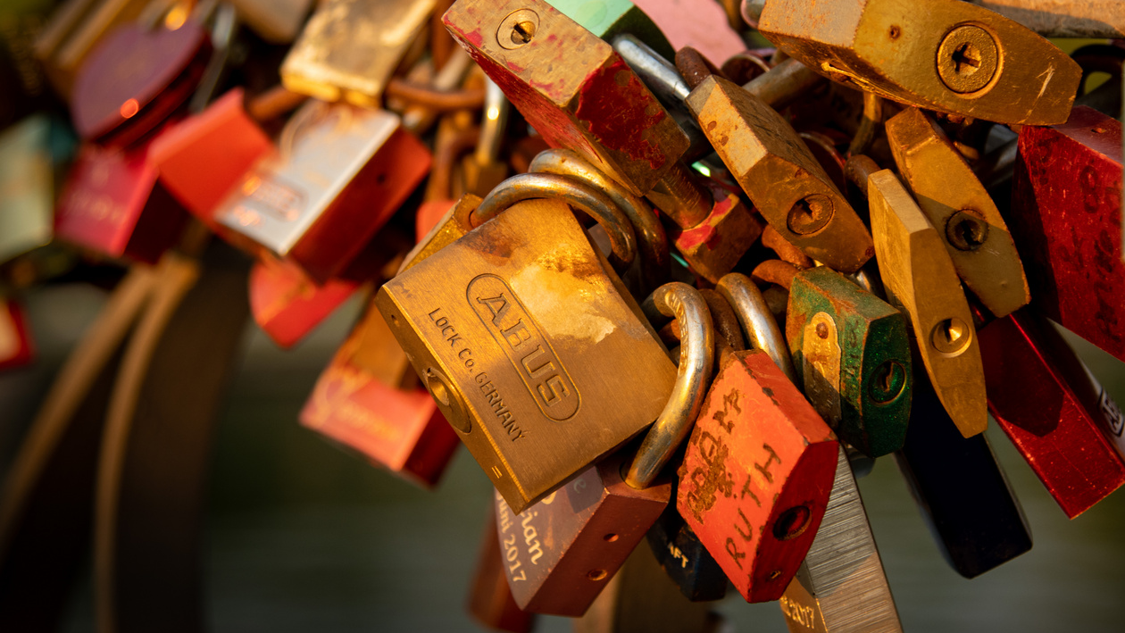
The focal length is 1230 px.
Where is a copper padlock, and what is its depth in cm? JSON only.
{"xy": [608, 487], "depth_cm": 24.8}
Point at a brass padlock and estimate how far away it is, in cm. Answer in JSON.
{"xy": [531, 336], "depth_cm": 24.8}
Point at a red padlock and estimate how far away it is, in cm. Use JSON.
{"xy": [757, 475], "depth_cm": 22.3}
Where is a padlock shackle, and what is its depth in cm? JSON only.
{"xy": [683, 387], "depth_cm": 24.0}
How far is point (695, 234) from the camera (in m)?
0.26
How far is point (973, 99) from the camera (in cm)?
23.5
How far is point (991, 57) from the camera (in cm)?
23.4
